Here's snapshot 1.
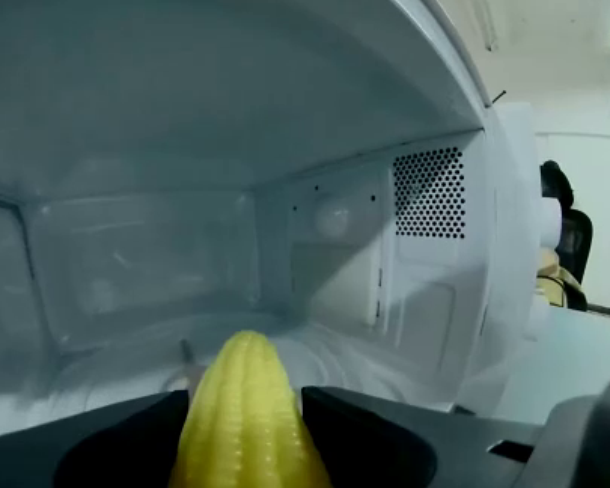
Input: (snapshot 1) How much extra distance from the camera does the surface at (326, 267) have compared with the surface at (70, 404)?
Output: 14.7 cm
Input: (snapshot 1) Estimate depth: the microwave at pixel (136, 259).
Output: 22.1 cm
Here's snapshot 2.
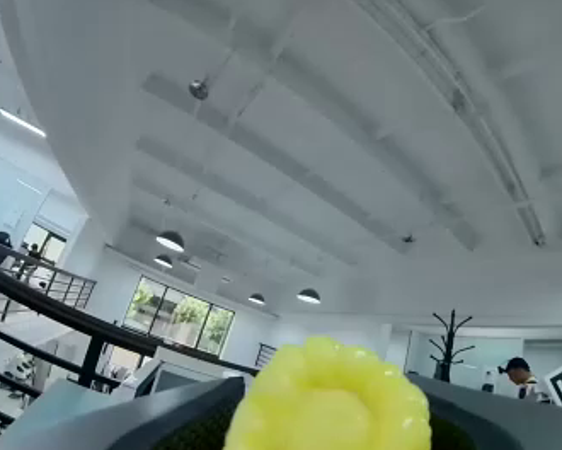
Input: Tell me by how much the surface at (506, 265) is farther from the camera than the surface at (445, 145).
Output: 77.8 cm
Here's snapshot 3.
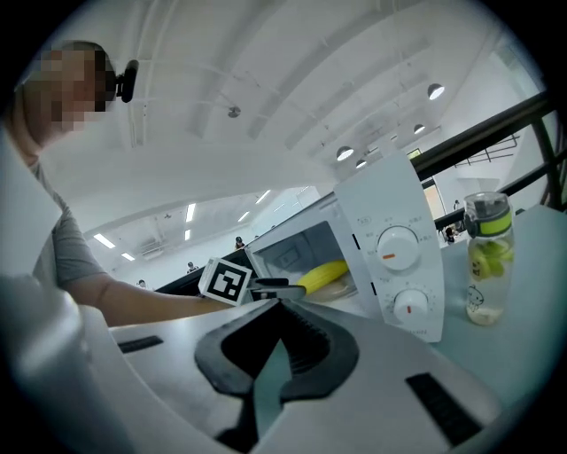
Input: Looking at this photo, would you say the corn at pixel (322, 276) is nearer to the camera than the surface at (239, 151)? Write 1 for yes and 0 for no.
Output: 1
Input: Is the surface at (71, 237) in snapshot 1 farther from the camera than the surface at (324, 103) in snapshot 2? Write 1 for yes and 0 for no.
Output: 0
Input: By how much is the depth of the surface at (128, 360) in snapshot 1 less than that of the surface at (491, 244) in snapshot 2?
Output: 349.9 cm
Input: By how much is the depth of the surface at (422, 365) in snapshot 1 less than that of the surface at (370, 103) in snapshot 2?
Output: 237.0 cm
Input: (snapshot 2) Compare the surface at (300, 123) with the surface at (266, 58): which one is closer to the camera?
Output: the surface at (266, 58)
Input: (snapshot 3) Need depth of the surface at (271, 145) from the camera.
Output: 359.2 cm
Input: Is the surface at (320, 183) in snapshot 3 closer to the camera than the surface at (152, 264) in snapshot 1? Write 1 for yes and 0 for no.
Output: 0
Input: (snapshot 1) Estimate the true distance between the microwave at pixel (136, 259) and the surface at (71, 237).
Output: 8.1 cm
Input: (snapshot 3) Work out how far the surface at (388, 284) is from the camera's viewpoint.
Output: 12.3 cm
